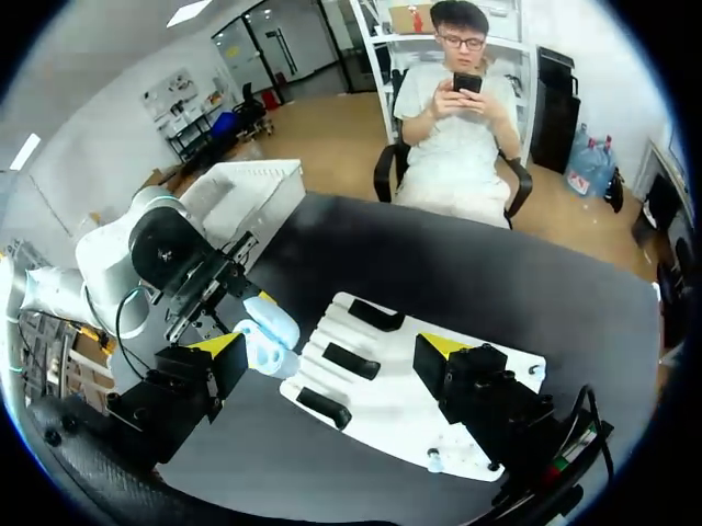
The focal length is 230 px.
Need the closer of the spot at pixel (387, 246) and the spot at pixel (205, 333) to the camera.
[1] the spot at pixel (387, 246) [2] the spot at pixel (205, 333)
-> 2
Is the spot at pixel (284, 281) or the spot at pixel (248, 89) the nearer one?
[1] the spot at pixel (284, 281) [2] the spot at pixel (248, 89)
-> 1
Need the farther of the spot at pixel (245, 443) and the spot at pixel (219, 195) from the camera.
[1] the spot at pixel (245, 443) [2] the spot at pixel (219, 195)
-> 2
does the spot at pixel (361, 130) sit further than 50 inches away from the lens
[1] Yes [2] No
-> 1
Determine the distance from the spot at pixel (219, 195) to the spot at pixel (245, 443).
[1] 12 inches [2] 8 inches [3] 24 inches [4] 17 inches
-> 3
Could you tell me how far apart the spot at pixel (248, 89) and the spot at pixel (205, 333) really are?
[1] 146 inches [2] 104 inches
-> 1
